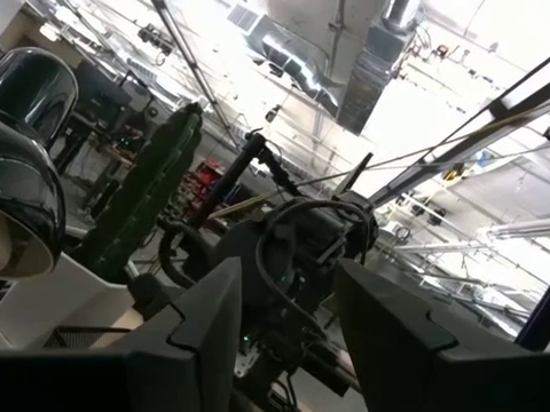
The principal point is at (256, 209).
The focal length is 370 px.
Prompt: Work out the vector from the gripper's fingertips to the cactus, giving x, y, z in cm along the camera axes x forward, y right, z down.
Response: (32.9, -16.2, -0.8)

